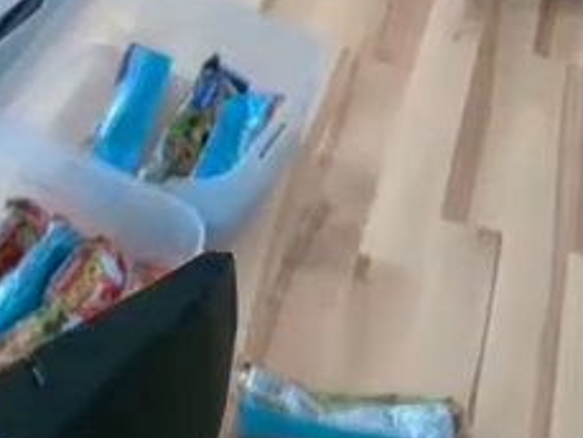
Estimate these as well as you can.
the surface at (8, 411)/the surface at (500, 171) farther from lens: The surface at (500, 171)
the surface at (82, 370)/the surface at (123, 64) farther from lens: The surface at (123, 64)
the surface at (138, 238)/the surface at (52, 11) farther from lens: The surface at (52, 11)
distance camera to the surface at (581, 289): 0.514 metres
the surface at (123, 64) ↔ the surface at (500, 171) distance: 0.266 metres
estimated 3D distance, the surface at (8, 411) to the surface at (52, 11): 0.560 metres
